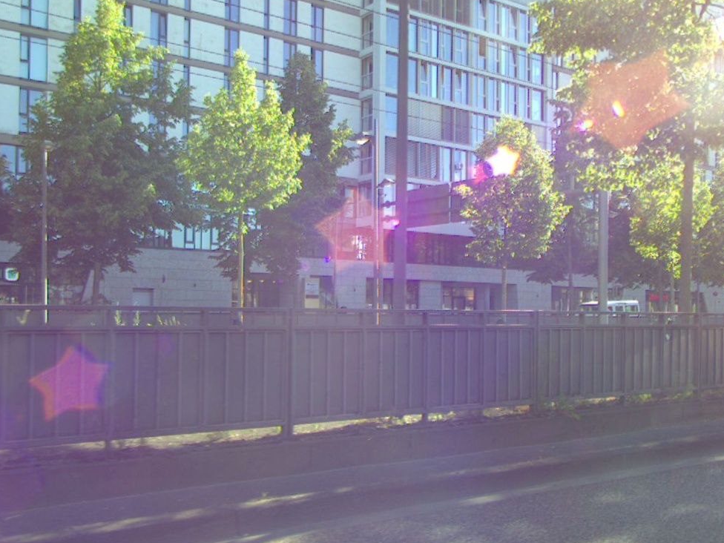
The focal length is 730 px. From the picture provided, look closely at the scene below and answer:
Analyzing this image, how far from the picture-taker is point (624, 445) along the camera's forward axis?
7118 millimetres

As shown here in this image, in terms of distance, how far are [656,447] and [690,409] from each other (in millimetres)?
1695

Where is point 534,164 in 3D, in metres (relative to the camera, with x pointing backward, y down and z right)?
(-24.69, -3.29, 5.40)

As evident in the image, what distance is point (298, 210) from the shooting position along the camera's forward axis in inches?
1268

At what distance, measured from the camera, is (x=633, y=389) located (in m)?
8.37

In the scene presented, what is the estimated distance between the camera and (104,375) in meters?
4.55

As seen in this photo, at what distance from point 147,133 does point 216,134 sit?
1235 centimetres

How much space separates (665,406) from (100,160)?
937 inches

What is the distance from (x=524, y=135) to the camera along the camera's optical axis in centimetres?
2521

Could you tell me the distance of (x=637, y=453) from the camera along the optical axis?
7.20 metres

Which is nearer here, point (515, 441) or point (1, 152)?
point (515, 441)

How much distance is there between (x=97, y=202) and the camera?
2509 cm

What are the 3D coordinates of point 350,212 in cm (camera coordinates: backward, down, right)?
(-5334, -411, -96)

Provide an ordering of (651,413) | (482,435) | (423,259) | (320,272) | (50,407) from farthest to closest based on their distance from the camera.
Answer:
(423,259)
(320,272)
(651,413)
(482,435)
(50,407)

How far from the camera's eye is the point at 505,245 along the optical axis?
25.0m

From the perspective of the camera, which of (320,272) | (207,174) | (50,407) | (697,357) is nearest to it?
(50,407)

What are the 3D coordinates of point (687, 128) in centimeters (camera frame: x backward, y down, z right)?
(-987, -170, 398)

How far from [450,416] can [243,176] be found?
42.0 feet

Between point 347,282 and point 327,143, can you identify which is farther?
point 347,282

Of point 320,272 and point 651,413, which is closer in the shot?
point 651,413

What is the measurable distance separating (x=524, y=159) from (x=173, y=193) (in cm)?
1289

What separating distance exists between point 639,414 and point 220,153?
1197 centimetres

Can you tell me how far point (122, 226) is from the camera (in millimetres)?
29842
